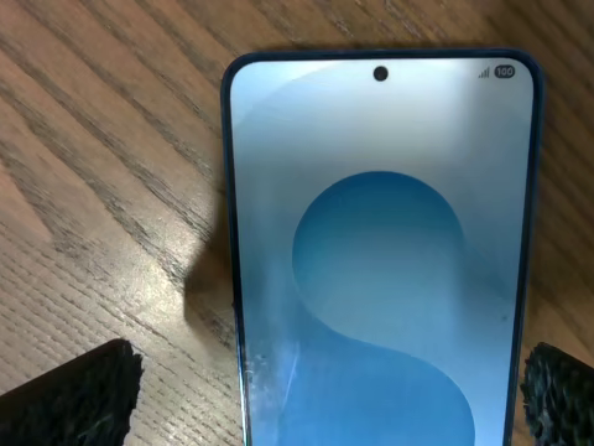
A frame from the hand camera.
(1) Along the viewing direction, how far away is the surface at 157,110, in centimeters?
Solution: around 11 cm
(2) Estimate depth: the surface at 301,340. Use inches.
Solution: around 4 in
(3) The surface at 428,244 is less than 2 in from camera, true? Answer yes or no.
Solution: no
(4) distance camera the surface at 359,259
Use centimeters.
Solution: around 10 cm
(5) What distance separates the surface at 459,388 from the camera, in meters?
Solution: around 0.11 m
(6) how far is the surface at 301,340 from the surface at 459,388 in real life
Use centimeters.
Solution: around 5 cm
